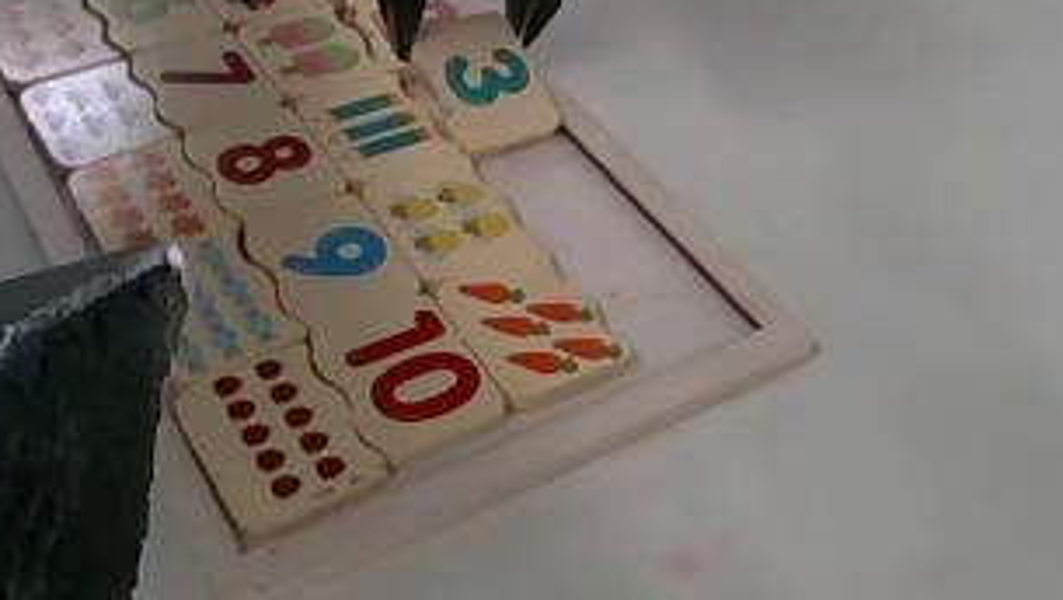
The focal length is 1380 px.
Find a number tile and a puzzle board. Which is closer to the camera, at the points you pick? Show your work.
Number tile: at (266, 427), depth ≈ 25.2 cm
Puzzle board: at (552, 225), depth ≈ 30.4 cm
Compare the depths: 25.2 < 30.4
Closer to the camera: number tile
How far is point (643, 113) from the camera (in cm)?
34.2
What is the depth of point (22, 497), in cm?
7.2
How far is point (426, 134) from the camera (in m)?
0.322
